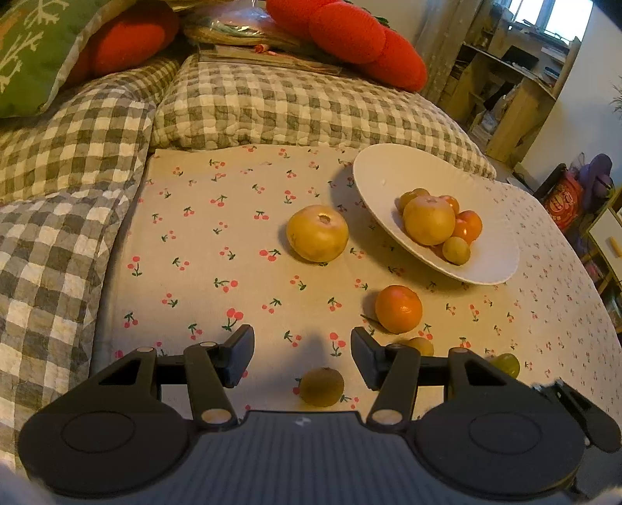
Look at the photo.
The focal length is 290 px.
**how much further is the spot at [317, 119] than the spot at [422, 271] from the cam
A. 2.8 inches B. 1.6 inches C. 0.9 inches**
A. 2.8 inches

**Could you figure out which of the spot at [234, 405] and the spot at [165, 416] is farther away?
A. the spot at [165, 416] B. the spot at [234, 405]**
B. the spot at [234, 405]

**Tell me how far into the scene the spot at [93, 318] sits, measured from the camera.
A. 13.4 inches B. 3.8 inches C. 5.8 inches D. 8.8 inches**
C. 5.8 inches

**What's the z-distance of the spot at [385, 106] from the camera?
A. 8.6 inches B. 15.0 inches C. 26.1 inches**
B. 15.0 inches

**Can you estimate how far the spot at [234, 405] is from the spot at [317, 119]?
A. 20.2 inches B. 5.5 inches C. 13.1 inches D. 8.5 inches**
C. 13.1 inches

**Give the 3D distance separating the spot at [458, 249] and the spot at [93, 318].
A. 7.9 inches B. 3.8 inches C. 5.5 inches D. 11.5 inches**
D. 11.5 inches

**Please compute the straight-line distance between the spot at [165, 416] and the spot at [422, 271].
A. 10.3 inches B. 4.9 inches**
A. 10.3 inches

